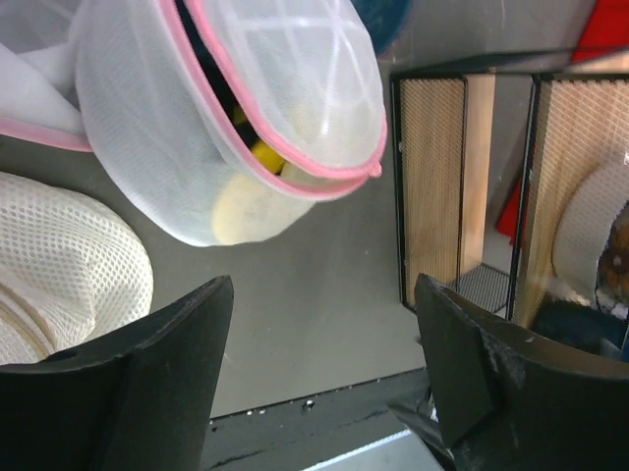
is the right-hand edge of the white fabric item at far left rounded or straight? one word rounded
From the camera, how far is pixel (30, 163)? About 252 mm.
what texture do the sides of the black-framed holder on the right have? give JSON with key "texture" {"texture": "mesh"}
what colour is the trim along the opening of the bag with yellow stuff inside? pink
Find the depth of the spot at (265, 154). About 203 mm.
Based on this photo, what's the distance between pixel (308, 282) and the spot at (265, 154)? About 238 mm.
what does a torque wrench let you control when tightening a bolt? how much torque is applied
